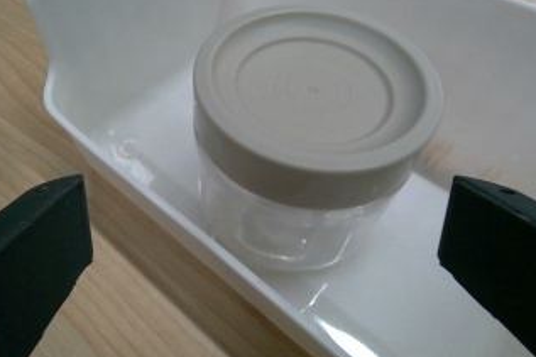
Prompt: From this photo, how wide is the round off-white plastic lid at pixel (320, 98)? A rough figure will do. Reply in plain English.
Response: About 7 centimeters across.

